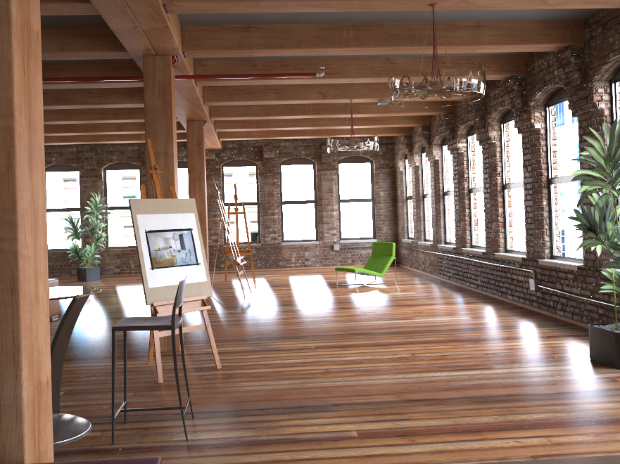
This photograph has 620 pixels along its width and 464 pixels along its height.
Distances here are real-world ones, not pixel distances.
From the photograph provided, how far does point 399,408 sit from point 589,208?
256 cm

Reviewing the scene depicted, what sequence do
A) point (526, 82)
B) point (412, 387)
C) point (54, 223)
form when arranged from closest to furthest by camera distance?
point (412, 387) → point (526, 82) → point (54, 223)

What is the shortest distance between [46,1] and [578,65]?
5.39 m

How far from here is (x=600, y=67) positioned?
6.52m

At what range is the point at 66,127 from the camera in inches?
470

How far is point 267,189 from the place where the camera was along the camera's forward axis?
1571cm

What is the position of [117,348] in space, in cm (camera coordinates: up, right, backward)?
(-125, -207, -671)

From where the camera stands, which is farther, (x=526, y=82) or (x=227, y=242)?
(x=227, y=242)

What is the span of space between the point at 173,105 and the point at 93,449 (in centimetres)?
378

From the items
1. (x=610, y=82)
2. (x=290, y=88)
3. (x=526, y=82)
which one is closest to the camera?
(x=610, y=82)

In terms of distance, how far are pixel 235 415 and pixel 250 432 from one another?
358 millimetres

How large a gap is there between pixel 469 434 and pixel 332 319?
4340mm

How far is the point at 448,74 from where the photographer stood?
489 centimetres

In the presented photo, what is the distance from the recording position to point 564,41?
6.77 meters

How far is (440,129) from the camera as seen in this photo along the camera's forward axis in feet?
39.4

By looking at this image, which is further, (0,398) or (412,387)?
(412,387)

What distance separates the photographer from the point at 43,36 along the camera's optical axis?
6.25m

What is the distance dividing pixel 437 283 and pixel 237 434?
8329 mm

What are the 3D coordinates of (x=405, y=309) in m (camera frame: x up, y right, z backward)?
(-1.08, 1.33, -8.79)

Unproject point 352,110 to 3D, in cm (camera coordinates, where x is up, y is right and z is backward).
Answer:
(215, 76, -1100)

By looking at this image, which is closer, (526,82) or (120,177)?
(526,82)

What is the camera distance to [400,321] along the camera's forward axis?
7849mm

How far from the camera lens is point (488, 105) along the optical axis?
9.57 metres
